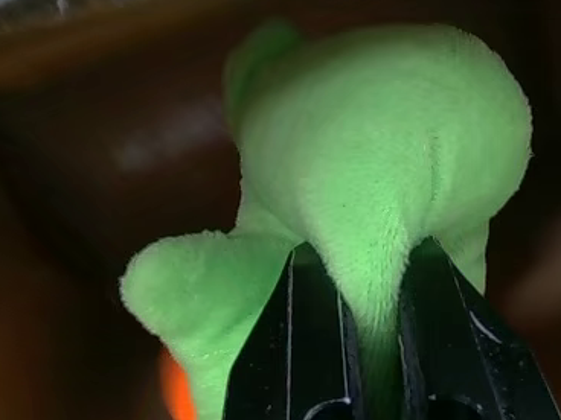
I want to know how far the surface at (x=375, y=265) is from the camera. It's about 79 millimetres away.
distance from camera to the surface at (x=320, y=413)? 64 millimetres, roughly.
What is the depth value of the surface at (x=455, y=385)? Its depth is about 64 millimetres.
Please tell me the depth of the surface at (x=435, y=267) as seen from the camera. 81 millimetres from the camera.
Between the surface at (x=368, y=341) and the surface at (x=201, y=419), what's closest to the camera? The closer one is the surface at (x=368, y=341).
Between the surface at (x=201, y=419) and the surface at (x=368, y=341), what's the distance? Somewhere around 39 millimetres.
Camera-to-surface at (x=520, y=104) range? The depth is 107 millimetres.
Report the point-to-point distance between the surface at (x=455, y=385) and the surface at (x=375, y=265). approx 20 millimetres
